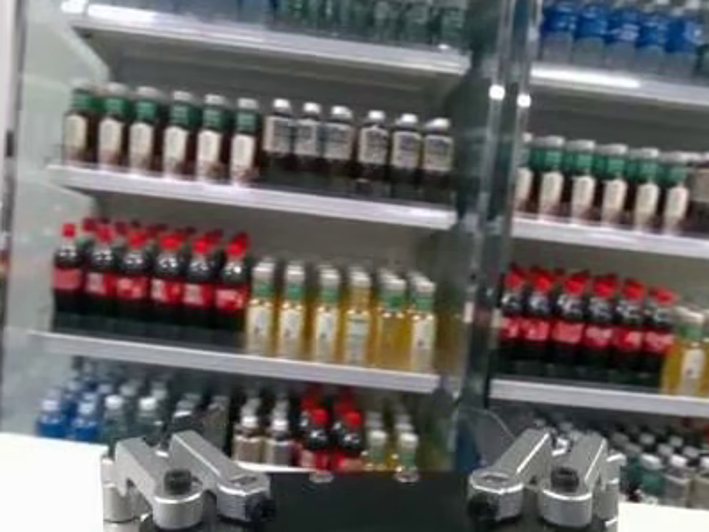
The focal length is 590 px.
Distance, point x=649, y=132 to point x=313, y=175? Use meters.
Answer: 0.94 m
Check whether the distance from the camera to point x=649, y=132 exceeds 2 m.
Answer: no
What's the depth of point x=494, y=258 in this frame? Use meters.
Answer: 1.21 m
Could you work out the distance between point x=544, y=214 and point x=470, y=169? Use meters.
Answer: 0.23 m
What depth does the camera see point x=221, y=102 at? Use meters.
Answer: 1.27 m
